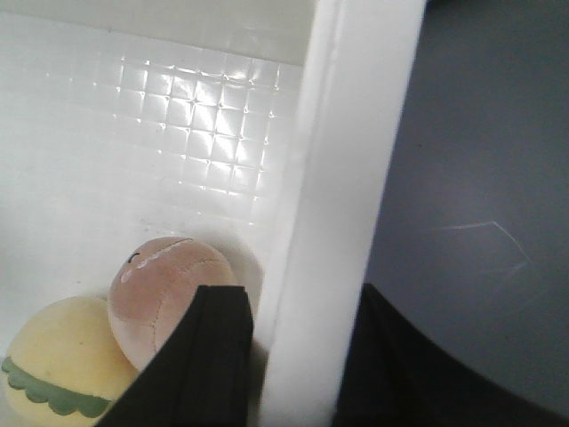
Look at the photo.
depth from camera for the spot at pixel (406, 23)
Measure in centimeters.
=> 7.5cm, roughly.
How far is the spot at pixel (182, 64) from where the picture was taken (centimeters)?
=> Maybe 30.0cm.
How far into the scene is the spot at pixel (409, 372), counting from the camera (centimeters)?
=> The depth is 7.4cm.
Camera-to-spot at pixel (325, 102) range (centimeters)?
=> I'd say 7.6cm.
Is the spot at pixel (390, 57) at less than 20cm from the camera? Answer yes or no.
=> Yes.
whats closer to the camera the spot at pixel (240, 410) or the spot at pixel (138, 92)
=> The spot at pixel (240, 410) is nearer.
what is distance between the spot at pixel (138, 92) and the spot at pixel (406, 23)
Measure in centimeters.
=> About 26.8cm apart.
